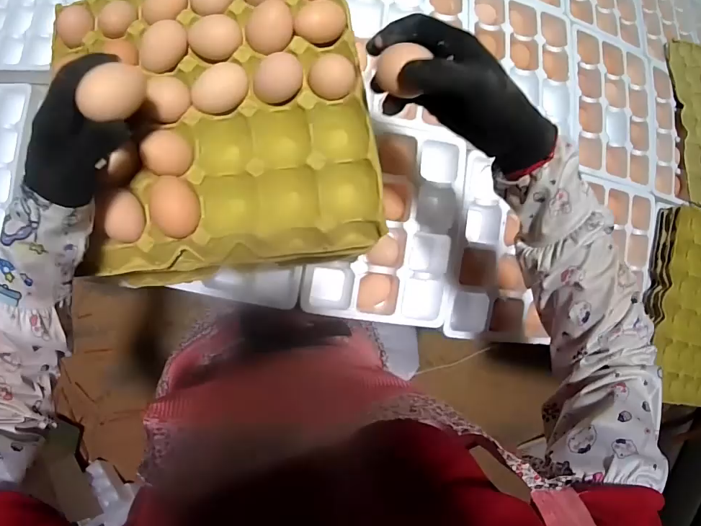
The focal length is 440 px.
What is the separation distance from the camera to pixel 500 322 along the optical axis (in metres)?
0.60

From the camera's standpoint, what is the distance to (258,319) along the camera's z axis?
1.766 feet

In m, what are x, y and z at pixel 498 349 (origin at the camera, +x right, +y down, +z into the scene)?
(0.548, 0.325, 1.548)

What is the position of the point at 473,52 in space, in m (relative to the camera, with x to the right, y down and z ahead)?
(0.090, -0.138, 0.270)

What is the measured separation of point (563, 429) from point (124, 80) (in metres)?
0.40

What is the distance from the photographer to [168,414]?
25.6 cm

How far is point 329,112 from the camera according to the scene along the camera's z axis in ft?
1.21

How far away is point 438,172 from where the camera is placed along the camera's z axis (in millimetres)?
553

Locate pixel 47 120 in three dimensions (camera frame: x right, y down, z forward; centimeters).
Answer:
(-19.7, -9.0, 23.0)

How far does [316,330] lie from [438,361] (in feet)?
3.51

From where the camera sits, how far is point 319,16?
34.0cm

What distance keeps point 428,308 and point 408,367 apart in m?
0.08

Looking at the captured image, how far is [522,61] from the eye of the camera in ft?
1.91

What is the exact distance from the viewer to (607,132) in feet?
1.92

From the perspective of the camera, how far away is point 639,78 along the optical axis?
0.61 m
